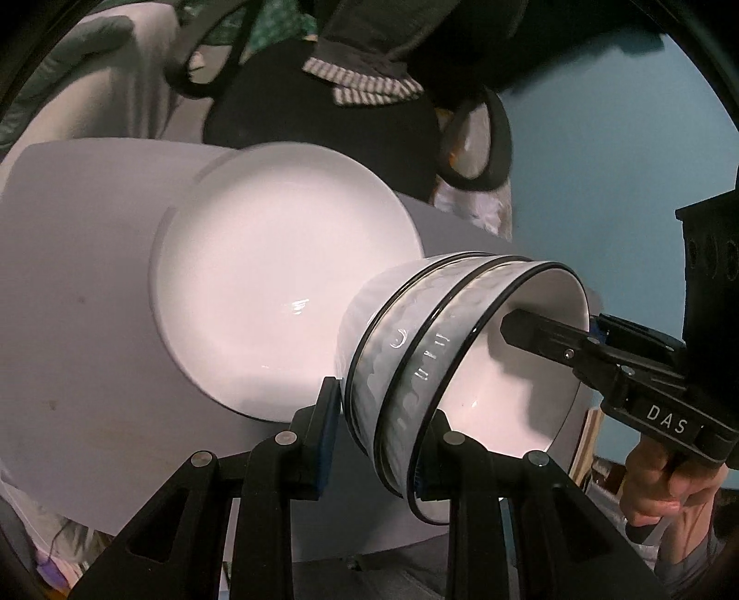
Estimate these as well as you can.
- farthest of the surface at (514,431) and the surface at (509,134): The surface at (509,134).
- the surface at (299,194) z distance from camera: 6 in.
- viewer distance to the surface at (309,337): 7 in.
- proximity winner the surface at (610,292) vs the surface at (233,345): The surface at (233,345).
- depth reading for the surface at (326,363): 7 in.
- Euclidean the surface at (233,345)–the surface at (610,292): 25 in.
